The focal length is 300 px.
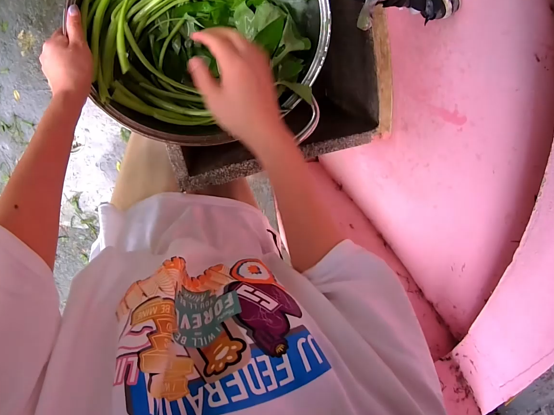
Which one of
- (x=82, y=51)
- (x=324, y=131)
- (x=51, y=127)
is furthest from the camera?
(x=324, y=131)

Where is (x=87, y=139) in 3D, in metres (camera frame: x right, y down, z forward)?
(-0.835, -0.309, 1.099)

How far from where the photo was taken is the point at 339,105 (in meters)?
0.692

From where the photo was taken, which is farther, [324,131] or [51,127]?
[324,131]

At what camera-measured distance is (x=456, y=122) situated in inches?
15.63

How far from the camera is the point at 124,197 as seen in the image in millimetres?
531

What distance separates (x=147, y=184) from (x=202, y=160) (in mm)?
126

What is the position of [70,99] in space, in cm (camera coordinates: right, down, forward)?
(-21.6, -11.8, 24.4)

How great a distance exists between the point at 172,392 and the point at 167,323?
0.054 m

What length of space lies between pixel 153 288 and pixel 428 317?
57.4 cm

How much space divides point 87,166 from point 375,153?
1.201 m

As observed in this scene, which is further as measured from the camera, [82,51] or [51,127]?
[82,51]

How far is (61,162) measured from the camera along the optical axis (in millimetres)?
244

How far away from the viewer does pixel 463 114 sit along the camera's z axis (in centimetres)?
37.9

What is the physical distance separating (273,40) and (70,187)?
1.323 m

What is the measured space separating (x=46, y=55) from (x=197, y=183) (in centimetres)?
34.2

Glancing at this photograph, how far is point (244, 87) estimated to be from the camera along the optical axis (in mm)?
277

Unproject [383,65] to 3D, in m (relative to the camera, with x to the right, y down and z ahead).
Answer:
(0.222, -0.267, 0.504)

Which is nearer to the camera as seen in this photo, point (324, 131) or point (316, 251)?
point (316, 251)

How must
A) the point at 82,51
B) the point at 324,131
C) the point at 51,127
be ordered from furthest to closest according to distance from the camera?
the point at 324,131
the point at 82,51
the point at 51,127

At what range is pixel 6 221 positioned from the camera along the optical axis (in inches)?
6.79

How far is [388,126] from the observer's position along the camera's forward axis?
0.579m

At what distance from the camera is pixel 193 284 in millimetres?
292
